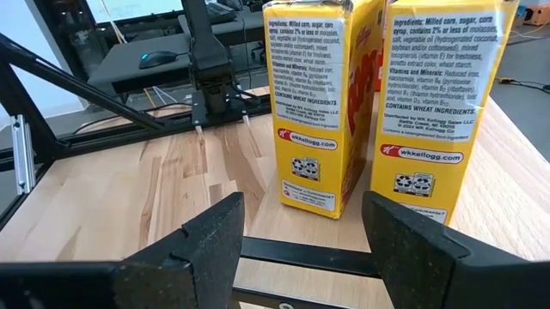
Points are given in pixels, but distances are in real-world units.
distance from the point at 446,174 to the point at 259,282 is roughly 4 inches
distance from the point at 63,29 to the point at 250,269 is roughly 144 inches
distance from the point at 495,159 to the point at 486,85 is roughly 5 inches
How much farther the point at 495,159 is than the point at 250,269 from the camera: 2 inches.
